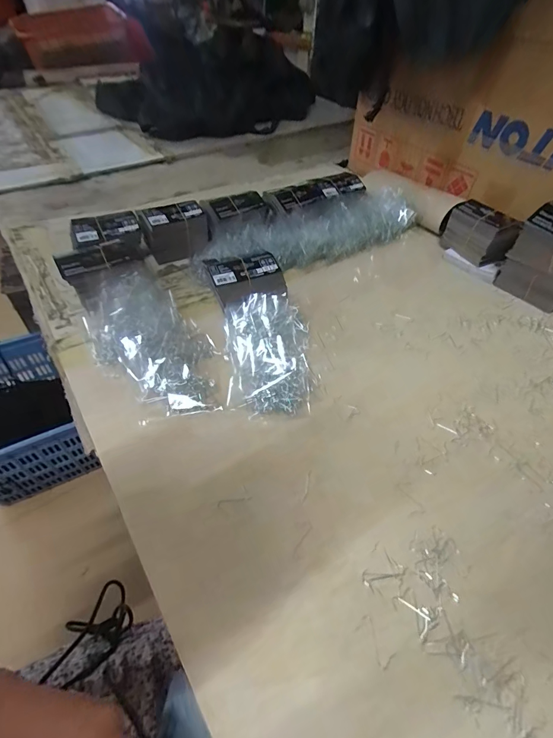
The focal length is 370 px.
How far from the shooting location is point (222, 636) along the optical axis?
298 millimetres

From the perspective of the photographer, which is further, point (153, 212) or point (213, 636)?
point (153, 212)

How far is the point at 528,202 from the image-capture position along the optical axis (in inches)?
25.66

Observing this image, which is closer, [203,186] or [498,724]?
[498,724]

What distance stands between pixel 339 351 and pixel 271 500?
0.228 m

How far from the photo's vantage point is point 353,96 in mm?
814

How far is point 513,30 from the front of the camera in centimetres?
53.9

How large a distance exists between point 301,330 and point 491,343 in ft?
0.912

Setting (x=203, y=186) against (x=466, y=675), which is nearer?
(x=466, y=675)

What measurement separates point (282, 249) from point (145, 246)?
229 mm

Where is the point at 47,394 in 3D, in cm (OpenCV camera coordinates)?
(-75.8, 8.6, 123.4)

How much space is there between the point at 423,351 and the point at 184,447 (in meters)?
0.345

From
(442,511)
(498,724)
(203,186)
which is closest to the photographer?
(498,724)

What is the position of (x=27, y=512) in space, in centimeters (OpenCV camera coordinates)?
(-71.2, 41.0, 106.5)

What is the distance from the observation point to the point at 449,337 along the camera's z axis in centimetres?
54.0

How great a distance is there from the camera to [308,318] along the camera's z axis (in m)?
0.535

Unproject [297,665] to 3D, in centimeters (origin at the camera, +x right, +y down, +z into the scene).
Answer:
(1.6, 22.8, 28.7)

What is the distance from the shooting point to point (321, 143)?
1183 mm

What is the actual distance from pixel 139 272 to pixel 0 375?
0.913 m

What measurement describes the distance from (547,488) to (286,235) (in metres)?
0.496

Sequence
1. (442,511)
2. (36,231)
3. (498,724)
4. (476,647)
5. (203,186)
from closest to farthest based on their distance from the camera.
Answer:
(498,724), (476,647), (442,511), (36,231), (203,186)

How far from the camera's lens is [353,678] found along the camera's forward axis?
11.08 inches

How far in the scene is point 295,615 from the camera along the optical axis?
310mm
